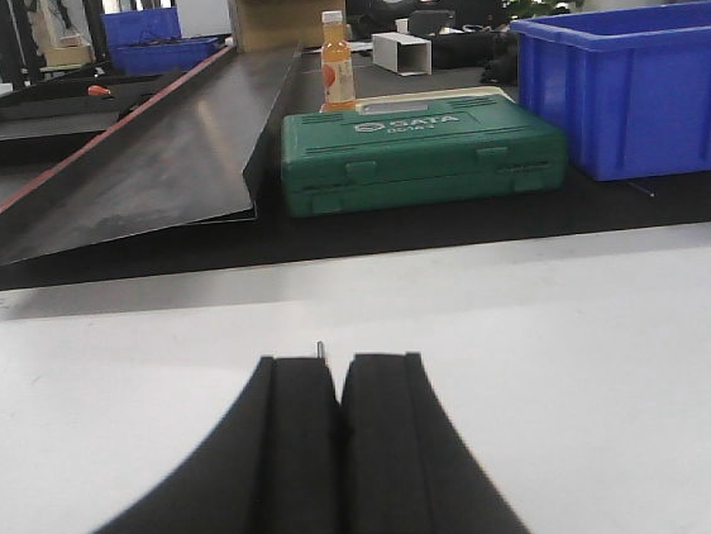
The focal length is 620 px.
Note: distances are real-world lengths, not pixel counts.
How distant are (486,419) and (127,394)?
0.934ft

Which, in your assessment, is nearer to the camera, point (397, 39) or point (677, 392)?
point (677, 392)

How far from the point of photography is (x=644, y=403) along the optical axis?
456 mm

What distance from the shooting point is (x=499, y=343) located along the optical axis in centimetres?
54.0

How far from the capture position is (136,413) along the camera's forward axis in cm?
48.8

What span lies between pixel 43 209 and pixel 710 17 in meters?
1.029

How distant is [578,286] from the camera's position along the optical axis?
61.9 cm

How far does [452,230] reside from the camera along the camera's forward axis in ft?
2.411

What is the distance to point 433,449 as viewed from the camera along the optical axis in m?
0.091

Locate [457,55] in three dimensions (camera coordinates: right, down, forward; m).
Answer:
(0.281, -0.586, 1.715)

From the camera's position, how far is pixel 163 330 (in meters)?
0.601

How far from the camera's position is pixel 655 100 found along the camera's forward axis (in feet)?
2.380

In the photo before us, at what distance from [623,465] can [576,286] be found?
24.4cm

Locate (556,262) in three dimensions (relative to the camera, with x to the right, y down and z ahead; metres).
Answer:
(0.212, -0.005, 0.670)

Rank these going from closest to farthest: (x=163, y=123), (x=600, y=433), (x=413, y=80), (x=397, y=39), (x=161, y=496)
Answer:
(x=161, y=496)
(x=600, y=433)
(x=163, y=123)
(x=413, y=80)
(x=397, y=39)

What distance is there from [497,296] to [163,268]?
377 mm

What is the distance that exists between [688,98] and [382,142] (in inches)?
13.88

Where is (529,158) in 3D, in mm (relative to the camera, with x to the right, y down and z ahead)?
(204, -128, 737)

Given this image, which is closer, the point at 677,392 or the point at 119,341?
the point at 677,392

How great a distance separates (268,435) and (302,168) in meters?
0.641

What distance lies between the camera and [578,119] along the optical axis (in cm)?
78.3

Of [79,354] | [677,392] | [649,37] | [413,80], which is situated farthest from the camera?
[413,80]

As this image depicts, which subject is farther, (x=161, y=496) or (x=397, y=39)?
(x=397, y=39)
